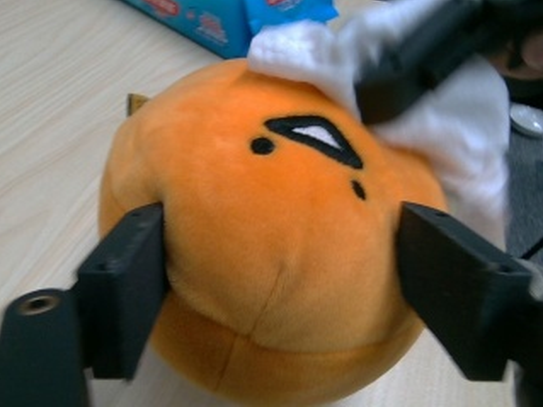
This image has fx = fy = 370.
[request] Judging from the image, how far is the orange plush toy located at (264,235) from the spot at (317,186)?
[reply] roughly 1.8 centimetres
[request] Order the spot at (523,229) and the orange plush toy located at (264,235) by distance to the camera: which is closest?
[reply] the orange plush toy located at (264,235)
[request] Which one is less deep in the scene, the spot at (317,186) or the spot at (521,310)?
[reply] the spot at (521,310)
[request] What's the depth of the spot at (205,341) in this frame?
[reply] roughly 8.5 centimetres
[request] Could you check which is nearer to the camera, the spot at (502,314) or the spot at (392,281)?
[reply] the spot at (502,314)
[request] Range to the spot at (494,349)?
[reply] roughly 6.9 centimetres
